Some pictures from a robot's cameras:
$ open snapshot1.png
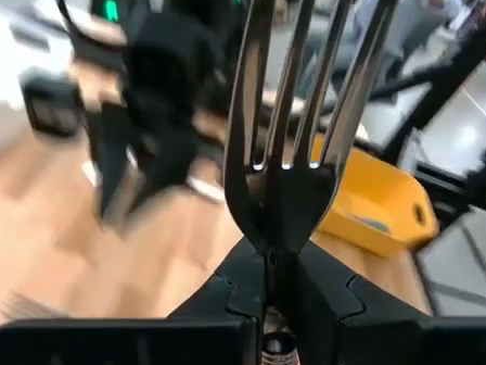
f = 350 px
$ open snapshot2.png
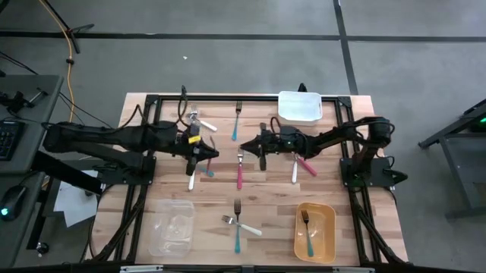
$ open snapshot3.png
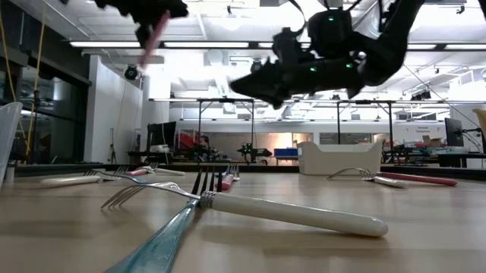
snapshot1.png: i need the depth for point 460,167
Maybe 291.7 cm.
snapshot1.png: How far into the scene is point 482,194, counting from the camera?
Maybe 74.9 cm.
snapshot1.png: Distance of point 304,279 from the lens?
Estimated at 7.6 cm.
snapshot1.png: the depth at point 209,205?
The camera is 48.2 cm from point 209,205.
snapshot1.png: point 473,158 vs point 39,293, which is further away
Point 473,158 sits farther back.
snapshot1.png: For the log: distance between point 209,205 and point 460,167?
Estimated: 307.2 cm.
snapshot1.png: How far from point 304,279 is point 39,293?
Approximately 33.0 cm.
